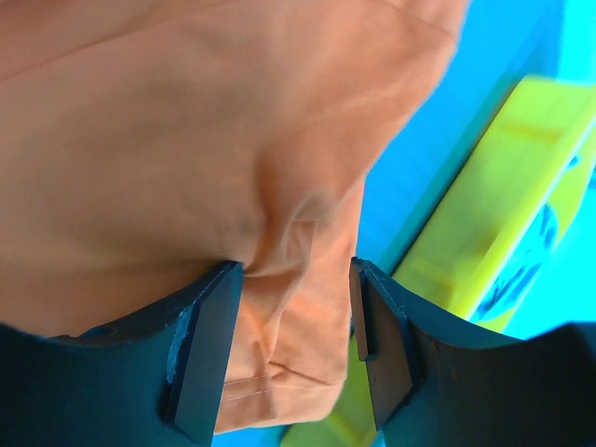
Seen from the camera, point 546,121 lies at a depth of 25.1 cm.
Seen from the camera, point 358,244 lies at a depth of 22.1 cm.
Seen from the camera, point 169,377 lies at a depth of 7.6 cm.
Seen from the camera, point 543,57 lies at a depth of 29.8 cm.
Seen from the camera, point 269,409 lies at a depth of 17.8 cm.
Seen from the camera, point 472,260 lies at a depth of 24.2 cm.
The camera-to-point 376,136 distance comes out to 16.8 cm.
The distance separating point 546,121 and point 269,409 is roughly 25.8 cm.
